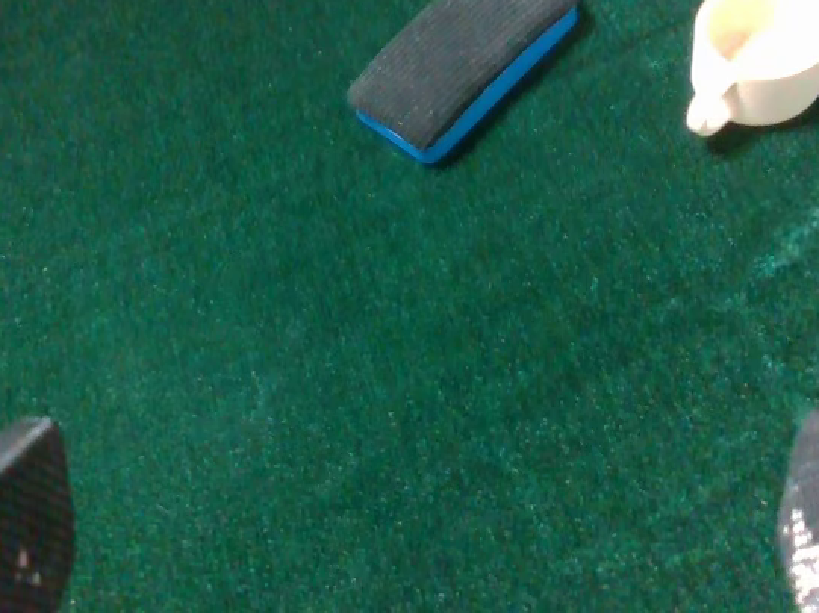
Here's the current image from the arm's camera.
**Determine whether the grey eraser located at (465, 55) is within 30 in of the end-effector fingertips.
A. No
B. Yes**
B

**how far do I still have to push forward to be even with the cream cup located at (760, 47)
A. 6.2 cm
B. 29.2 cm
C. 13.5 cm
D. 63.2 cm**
B

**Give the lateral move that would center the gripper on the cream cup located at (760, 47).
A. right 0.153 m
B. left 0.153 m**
A

